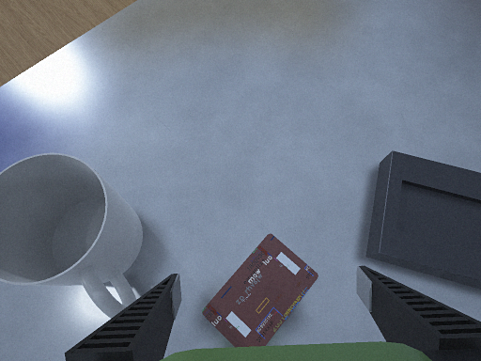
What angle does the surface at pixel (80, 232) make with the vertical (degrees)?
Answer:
90 degrees
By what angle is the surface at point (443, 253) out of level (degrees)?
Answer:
0 degrees
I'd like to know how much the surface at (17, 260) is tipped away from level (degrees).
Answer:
88 degrees
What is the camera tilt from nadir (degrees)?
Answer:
20 degrees
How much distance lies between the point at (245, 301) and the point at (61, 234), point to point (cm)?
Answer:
16 centimetres
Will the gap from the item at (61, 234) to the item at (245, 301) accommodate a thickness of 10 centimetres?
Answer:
no
